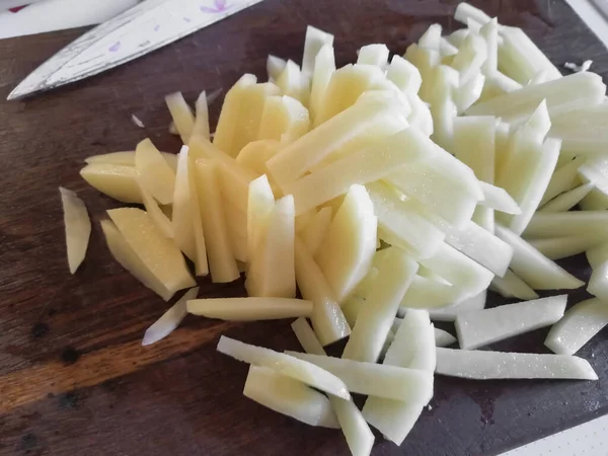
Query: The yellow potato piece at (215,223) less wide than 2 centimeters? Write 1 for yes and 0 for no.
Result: 1
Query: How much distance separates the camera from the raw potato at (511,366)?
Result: 35 centimeters
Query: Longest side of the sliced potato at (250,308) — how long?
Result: 5 centimeters
